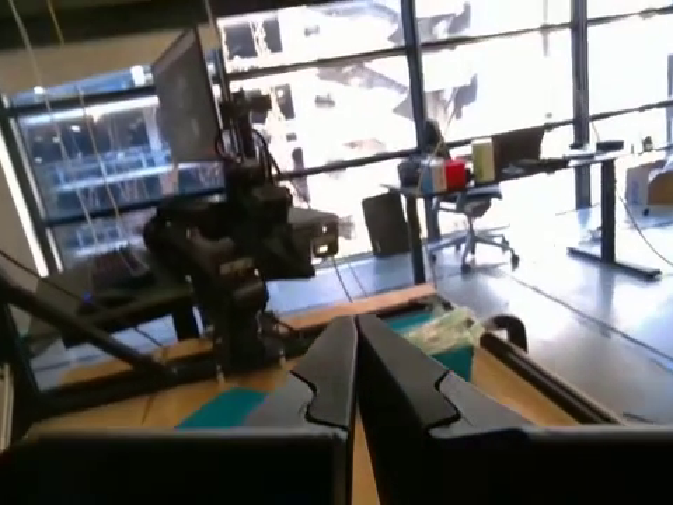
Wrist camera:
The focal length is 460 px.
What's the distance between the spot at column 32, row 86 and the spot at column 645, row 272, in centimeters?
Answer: Straight line: 428.3 centimeters.
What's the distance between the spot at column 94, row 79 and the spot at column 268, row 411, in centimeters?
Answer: Straight line: 379.7 centimeters.
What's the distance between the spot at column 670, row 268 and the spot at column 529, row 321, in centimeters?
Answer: Straight line: 113.7 centimeters.
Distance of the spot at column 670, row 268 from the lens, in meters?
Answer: Roughly 2.972 meters from the viewpoint.
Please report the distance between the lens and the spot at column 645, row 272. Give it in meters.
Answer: It's 2.931 meters away.
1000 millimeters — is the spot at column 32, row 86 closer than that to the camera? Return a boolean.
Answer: False
